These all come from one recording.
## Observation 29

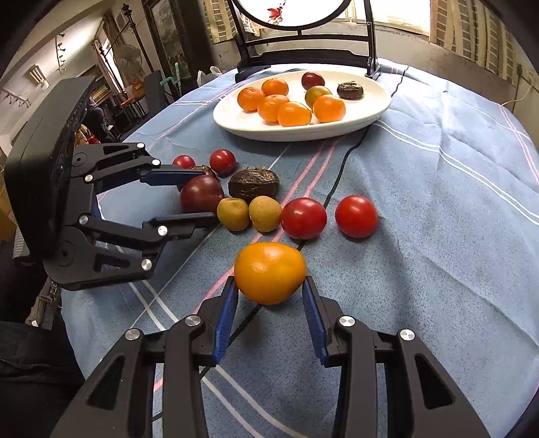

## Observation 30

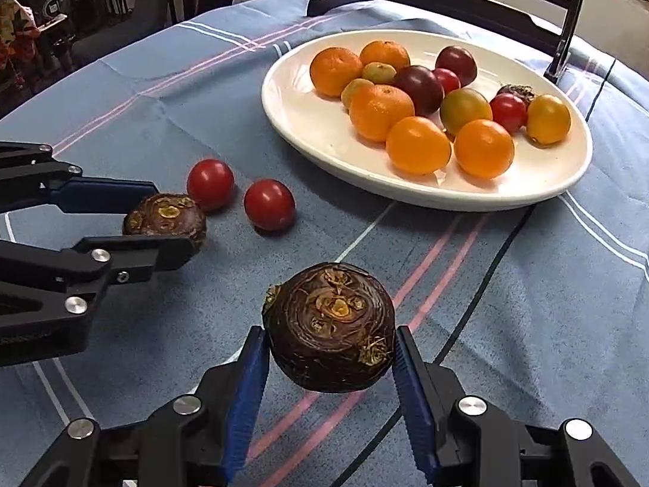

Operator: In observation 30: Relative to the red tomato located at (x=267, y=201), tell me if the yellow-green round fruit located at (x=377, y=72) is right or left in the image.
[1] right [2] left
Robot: [1]
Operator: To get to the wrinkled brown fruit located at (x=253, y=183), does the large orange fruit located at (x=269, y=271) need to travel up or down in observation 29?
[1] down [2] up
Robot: [2]
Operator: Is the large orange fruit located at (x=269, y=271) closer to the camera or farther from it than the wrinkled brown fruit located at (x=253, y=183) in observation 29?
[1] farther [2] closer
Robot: [2]
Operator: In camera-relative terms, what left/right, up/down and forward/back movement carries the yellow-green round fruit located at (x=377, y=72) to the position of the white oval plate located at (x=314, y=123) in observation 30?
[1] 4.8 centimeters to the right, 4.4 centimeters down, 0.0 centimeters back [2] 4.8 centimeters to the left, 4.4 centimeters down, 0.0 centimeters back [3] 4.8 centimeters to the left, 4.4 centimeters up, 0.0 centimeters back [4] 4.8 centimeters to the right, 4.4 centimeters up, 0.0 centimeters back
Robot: [2]
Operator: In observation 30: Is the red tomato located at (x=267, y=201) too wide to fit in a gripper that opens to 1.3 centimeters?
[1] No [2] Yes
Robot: [2]
